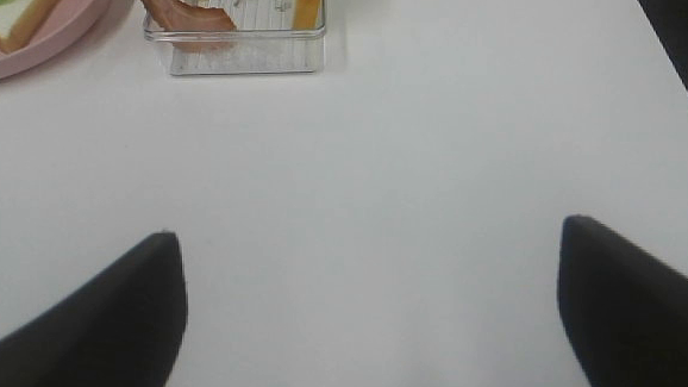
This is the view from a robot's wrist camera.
> Measure how far the bacon strip is from the gripper's fingertips.
1) 11.4 cm 2) 66.5 cm 3) 37.0 cm 4) 20.5 cm
3)
